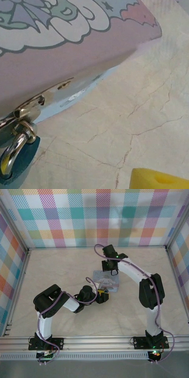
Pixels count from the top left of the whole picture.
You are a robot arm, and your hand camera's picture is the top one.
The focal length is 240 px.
(1) Looking at this photo, is the spot at 115,41 farther from the camera than the spot at 37,98? (Y/N)
Solution: Y.
(2) Find the distance between the spot at 80,32 and the camera. Use centimeters. Leave out the unit.
Solution: 7.3
(3) How far from the camera would you say the spot at 114,17 is? Use centimeters. Leave out the unit.
Solution: 9.2
(4) I'd like to know the distance between the spot at 37,98 and the spot at 124,34. Use centimeters. Leave out the unit.
Solution: 4.5
(5) Please tell me the depth of the spot at 124,34 as seen from the camera. Use centimeters. Leave out the unit.
Solution: 9.1
(6) How far do you reckon the spot at 139,164 is from the spot at 80,32? Use centimeters. Leave out the unit.
Solution: 13.2
